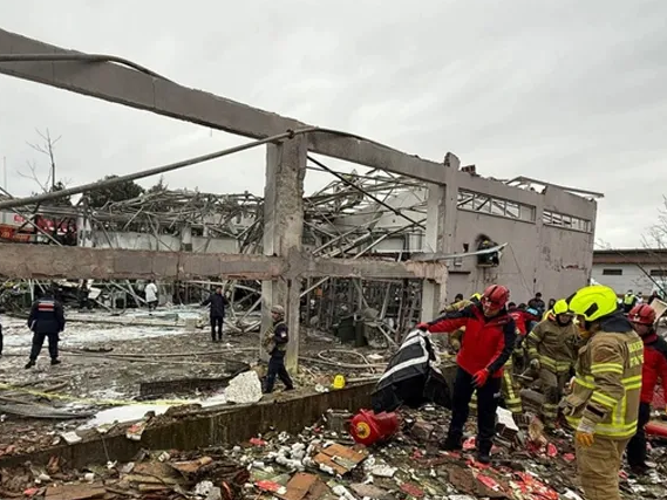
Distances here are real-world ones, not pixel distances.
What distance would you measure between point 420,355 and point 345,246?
7685 millimetres

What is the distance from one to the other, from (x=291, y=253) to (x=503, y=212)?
7409 millimetres

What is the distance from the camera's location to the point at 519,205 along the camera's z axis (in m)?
12.1

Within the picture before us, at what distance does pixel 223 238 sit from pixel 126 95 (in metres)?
12.2

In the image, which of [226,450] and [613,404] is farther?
[226,450]

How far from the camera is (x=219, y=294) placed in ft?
35.7

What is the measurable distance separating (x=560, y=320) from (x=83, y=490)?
18.3 feet

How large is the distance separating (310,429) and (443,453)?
5.01 feet

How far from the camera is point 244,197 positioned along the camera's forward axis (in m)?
14.1

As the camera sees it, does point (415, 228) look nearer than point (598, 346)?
No

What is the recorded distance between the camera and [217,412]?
4.18m

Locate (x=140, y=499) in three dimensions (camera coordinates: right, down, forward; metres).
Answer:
(-1.51, 1.94, 2.97)

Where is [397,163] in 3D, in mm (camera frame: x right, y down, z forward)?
(1315, -1830, 8513)

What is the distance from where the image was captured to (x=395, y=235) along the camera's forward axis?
12999 millimetres

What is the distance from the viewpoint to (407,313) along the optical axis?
1123cm

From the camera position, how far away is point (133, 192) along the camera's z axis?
2518 centimetres

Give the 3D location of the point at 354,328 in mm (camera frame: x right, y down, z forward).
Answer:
(557, 2280, 11613)

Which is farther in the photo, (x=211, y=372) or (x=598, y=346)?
(x=211, y=372)

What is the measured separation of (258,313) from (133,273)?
10.2 metres

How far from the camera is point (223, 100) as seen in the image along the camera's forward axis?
20.0ft

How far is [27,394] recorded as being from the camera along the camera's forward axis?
5862 millimetres

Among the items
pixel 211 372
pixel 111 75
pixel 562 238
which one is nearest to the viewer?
pixel 111 75

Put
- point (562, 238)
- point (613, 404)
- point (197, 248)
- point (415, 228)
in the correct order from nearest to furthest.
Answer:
point (613, 404) → point (415, 228) → point (562, 238) → point (197, 248)
